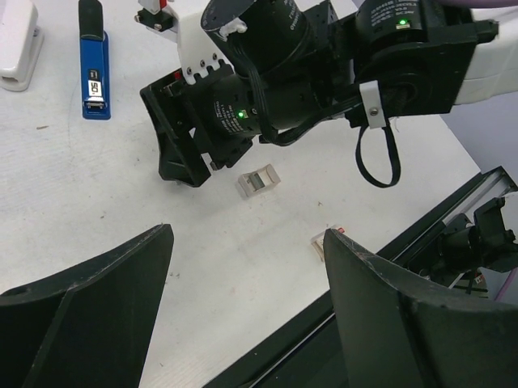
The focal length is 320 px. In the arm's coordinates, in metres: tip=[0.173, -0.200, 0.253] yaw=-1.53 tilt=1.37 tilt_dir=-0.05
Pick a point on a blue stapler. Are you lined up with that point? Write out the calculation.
Blue stapler: pixel (95, 69)
Spot straight below the gripper: (172, 302)
Gap right in the image ≈ -0.132 m
Gap up in the image ≈ 0.256 m
Image right, in the arm's axes = (cos(yaw), sin(yaw)) = (cos(-1.53), sin(-1.53)) = (0.041, -0.999)
Image up, in the arm's axes = (-sin(yaw), cos(yaw)) = (0.999, 0.041)
Move = gap right · image right + gap up · image up = -0.132 · (0.041, -0.999) + 0.256 · (0.999, 0.041) = (0.250, 0.142) m
New position = tip + move = (0.173, -0.200) + (0.250, 0.142) = (0.423, -0.058) m
Distance to move = √(0.250² + 0.142²) = 0.288 m
Lined up (within 0.02 m)? 0.288 ≥ 0.02, so no
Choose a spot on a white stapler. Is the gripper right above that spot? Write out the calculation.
White stapler: pixel (18, 44)
Spot straight below the gripper: (172, 302)
Gap right in the image ≈ -0.213 m
Gap up in the image ≈ 0.261 m
Image right, in the arm's axes = (cos(yaw), sin(yaw)) = (cos(-1.53), sin(-1.53)) = (0.041, -0.999)
Image up, in the arm's axes = (-sin(yaw), cos(yaw)) = (0.999, 0.041)
Move = gap right · image right + gap up · image up = -0.213 · (0.041, -0.999) + 0.261 · (0.999, 0.041) = (0.252, 0.223) m
New position = tip + move = (0.173, -0.200) + (0.252, 0.223) = (0.425, 0.023) m
Distance to move = √(0.252² + 0.223²) = 0.337 m
Lined up (within 0.02 m)? 0.337 ≥ 0.02, so no
